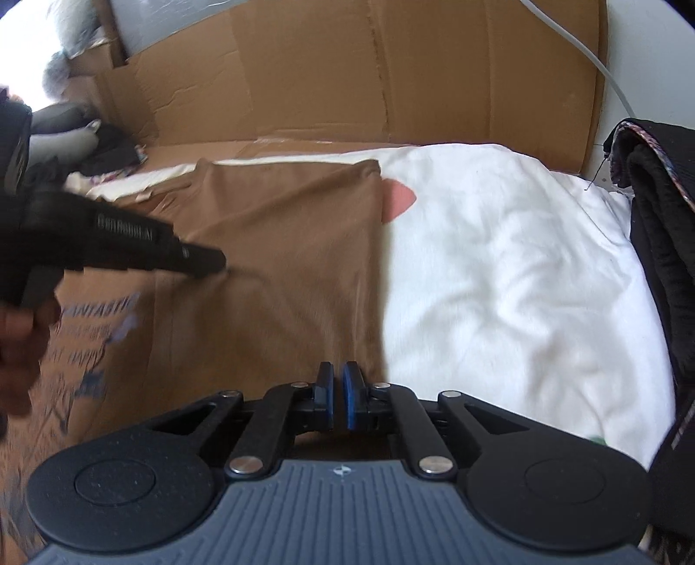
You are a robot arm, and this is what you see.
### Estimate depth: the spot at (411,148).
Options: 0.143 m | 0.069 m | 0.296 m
0.296 m

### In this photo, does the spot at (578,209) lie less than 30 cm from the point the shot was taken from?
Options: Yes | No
Yes

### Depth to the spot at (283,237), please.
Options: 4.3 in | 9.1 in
9.1 in

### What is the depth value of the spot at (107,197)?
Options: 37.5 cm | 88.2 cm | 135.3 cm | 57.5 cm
37.5 cm

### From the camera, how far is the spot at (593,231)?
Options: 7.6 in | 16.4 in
7.6 in

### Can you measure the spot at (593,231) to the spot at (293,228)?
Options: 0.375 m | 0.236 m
0.236 m

